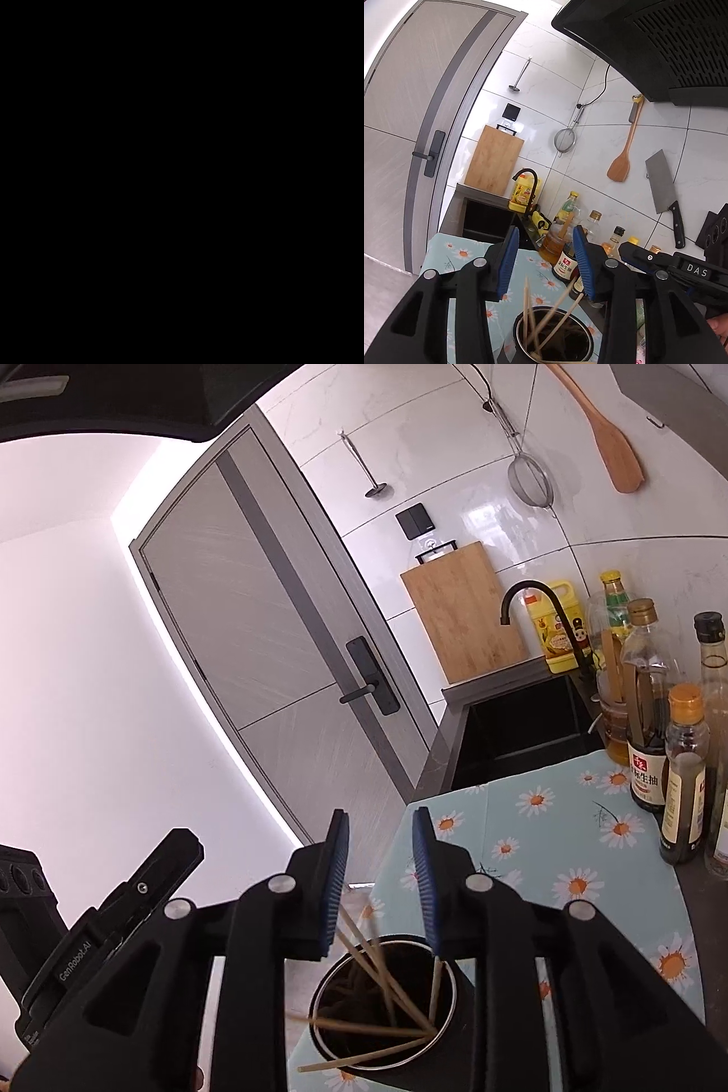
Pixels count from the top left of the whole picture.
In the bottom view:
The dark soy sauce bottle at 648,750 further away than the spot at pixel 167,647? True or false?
False
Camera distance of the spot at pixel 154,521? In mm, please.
1119
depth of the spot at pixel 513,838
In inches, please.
17.0
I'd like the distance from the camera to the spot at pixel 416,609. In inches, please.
37.2
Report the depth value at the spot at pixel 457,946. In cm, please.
6.6
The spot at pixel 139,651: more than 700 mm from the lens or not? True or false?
True
